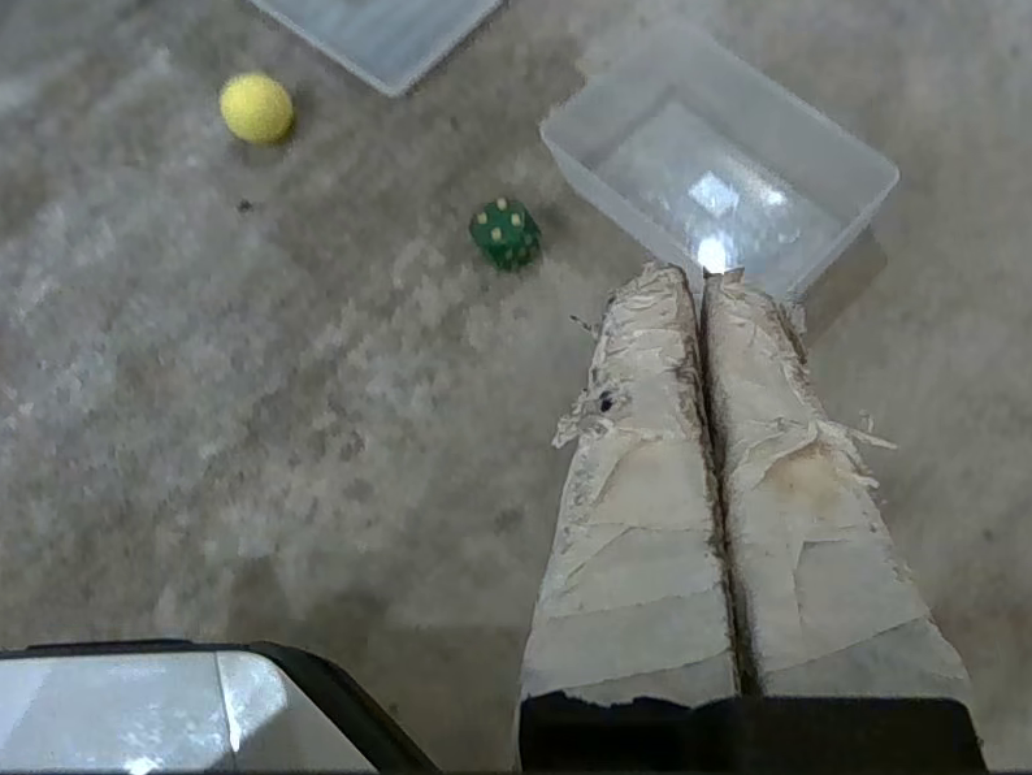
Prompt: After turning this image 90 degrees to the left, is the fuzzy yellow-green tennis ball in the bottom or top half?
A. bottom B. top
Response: A

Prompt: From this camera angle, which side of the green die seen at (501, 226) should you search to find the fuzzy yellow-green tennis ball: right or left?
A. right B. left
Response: B

